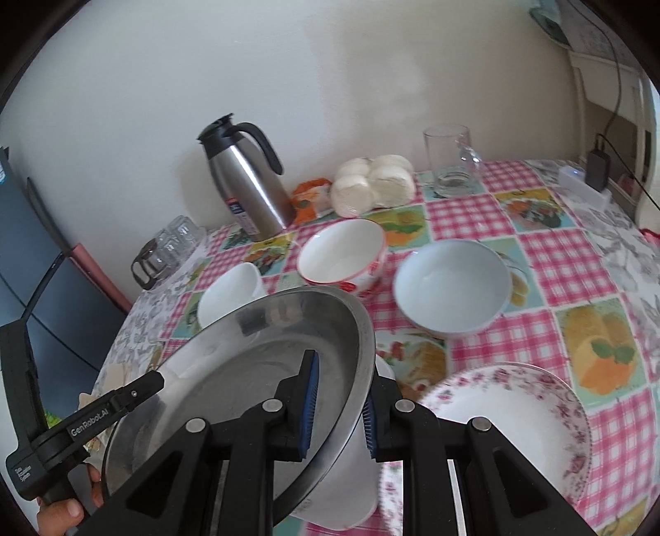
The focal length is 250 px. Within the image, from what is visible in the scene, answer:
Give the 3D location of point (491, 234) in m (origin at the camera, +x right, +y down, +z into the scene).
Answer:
(0.219, -0.079, 0.300)

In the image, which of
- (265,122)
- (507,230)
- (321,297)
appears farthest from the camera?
(265,122)

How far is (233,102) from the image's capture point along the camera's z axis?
0.45 metres

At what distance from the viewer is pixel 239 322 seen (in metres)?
0.21

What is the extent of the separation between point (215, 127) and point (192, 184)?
1.116ft

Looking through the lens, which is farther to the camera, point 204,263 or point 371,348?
point 204,263

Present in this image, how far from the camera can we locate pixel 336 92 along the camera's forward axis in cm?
41.9

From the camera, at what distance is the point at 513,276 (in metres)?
0.25

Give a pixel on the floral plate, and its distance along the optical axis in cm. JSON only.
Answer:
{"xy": [515, 428], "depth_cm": 15.1}

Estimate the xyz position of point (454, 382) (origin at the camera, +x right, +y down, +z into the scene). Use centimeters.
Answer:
(10.0, 7.7, 18.6)

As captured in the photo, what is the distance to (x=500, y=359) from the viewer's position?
202mm

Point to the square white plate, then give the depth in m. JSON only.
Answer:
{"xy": [350, 497], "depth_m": 0.157}

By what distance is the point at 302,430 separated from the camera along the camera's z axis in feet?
0.23

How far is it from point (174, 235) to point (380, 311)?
63.0 centimetres

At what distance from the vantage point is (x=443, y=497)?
40 mm

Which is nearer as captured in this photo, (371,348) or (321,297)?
(371,348)

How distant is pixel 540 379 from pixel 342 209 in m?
0.39

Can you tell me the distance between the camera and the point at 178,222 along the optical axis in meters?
0.65

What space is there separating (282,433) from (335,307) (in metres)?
0.10
